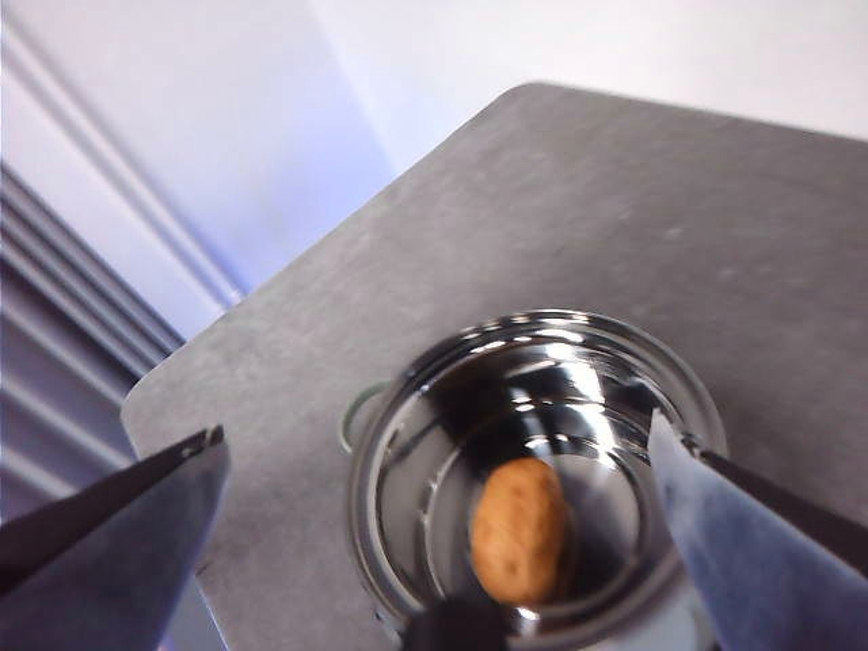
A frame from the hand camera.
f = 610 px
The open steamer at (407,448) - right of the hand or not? No.
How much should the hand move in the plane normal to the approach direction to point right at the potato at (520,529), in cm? Go 4.8 cm to the right and 18.6 cm down.
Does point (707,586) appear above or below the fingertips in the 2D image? Point (707,586) appears below the fingertips in the 2D image.
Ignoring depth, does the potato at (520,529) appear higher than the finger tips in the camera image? No.
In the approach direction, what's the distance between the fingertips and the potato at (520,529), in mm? Close to 195 mm.
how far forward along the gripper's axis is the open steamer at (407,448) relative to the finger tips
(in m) 0.275 m forward.
